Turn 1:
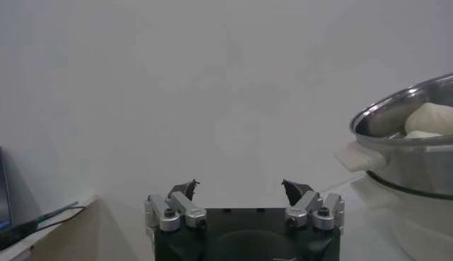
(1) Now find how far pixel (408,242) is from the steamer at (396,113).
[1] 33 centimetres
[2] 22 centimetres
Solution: 2
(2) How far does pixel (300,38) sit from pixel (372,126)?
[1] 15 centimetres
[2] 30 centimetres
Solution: 2
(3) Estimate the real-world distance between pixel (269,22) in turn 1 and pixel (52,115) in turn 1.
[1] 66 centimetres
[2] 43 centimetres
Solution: 1
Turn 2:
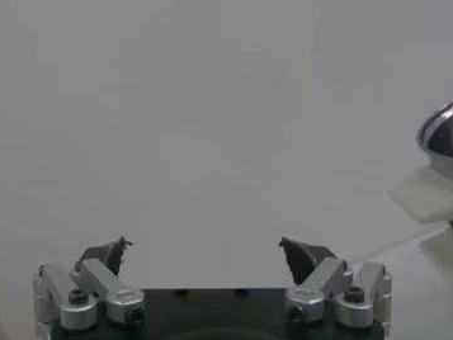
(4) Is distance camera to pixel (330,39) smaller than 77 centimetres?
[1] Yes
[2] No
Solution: 1
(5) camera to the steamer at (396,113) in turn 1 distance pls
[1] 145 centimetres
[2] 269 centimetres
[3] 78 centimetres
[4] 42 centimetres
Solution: 4
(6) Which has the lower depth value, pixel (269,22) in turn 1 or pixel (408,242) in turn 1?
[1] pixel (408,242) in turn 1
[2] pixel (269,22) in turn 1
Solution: 1
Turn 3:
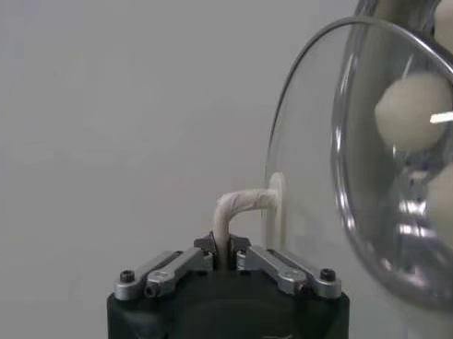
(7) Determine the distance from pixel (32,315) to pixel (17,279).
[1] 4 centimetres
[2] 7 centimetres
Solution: 2
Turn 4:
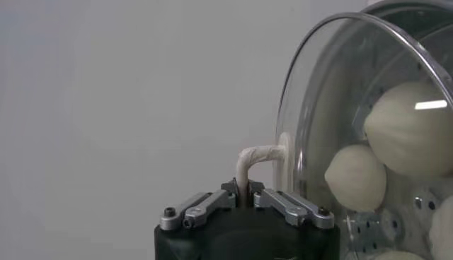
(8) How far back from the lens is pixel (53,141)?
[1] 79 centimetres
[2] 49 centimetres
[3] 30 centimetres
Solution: 2
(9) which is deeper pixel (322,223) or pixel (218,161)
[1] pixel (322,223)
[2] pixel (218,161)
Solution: 2
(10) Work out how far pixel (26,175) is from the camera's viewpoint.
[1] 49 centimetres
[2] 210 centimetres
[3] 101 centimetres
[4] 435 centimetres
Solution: 1
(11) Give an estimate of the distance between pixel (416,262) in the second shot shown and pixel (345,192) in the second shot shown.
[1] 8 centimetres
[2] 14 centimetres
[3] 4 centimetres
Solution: 2
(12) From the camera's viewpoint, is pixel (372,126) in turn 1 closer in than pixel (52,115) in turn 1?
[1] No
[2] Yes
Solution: 2
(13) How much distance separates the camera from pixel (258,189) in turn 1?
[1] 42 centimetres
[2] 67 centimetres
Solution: 2
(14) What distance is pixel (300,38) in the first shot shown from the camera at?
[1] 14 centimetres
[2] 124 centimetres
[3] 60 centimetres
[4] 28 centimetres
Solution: 3
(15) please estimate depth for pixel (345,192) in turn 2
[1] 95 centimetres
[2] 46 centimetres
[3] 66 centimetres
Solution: 3
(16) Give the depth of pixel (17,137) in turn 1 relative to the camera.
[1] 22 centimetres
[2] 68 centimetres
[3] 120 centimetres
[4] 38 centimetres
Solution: 2
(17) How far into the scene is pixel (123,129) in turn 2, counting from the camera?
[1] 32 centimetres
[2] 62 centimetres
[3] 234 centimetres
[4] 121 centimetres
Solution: 2
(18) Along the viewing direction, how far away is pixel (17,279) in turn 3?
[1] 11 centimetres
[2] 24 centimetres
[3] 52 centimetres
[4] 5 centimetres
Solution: 3
